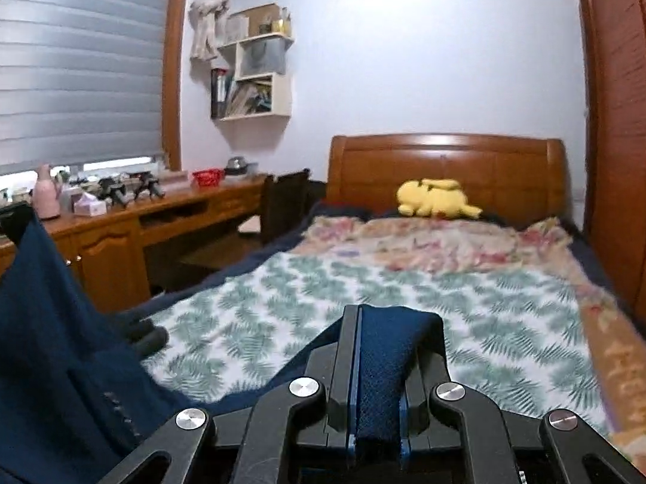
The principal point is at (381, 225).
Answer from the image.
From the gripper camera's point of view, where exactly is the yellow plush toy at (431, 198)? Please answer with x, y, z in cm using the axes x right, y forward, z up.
(31.5, 199.1, 12.4)

